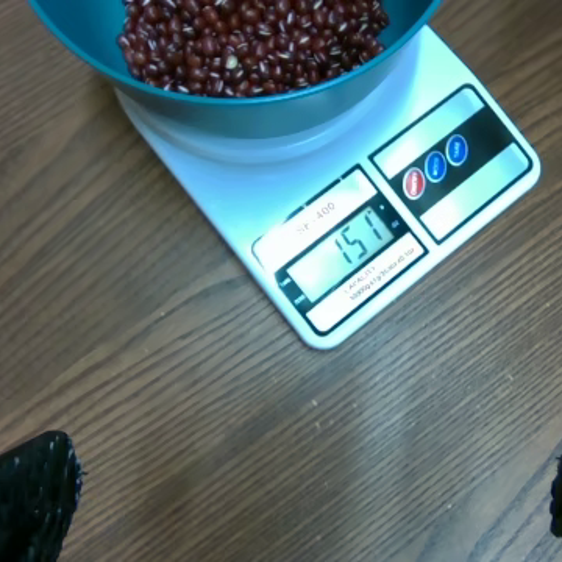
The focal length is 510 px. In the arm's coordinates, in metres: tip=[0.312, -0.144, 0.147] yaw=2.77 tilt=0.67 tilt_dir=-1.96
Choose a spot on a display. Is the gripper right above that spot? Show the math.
Display: pixel (344, 250)
Where the gripper would land: (320, 421)
Gap right in the picture ≈ 0.011 m
Gap up in the picture ≈ 0.080 m
Picture right, in the arm's axes = (cos(yaw), sin(yaw)) = (cos(2.77), sin(2.77)) = (-0.932, 0.363)
Picture up, in the arm's axes = (-sin(yaw), cos(yaw)) = (-0.363, -0.932)
Move = gap right * picture right + gap up * picture up = 0.011 * (-0.932, 0.363) + 0.080 * (-0.363, -0.932) = (-0.039, -0.071) m
Goal = tip + move = (0.312, -0.144) + (-0.039, -0.071) = (0.273, -0.215) m
Distance to move = sqrt((-0.039)^2 + (-0.071)^2) = 0.081 m
Lined up (within 0.02 m)? 0.081 >= 0.02, so no
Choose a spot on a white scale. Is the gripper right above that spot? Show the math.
White scale: pixel (344, 203)
Where the gripper would land: (320, 421)
Gap right in the picture ≈ 0.011 m
Gap up in the picture ≈ 0.103 m
Picture right, in the arm's axes = (cos(yaw), sin(yaw)) = (cos(2.77), sin(2.77)) = (-0.932, 0.363)
Picture up, in the arm's axes = (-sin(yaw), cos(yaw)) = (-0.363, -0.932)
Move = gap right * picture right + gap up * picture up = 0.011 * (-0.932, 0.363) + 0.103 * (-0.363, -0.932) = (-0.048, -0.092) m
Goal = tip + move = (0.312, -0.144) + (-0.048, -0.092) = (0.264, -0.236) m
Distance to move = sqrt((-0.048)^2 + (-0.092)^2) = 0.104 m
Lined up (within 0.02 m)? 0.104 >= 0.02, so no
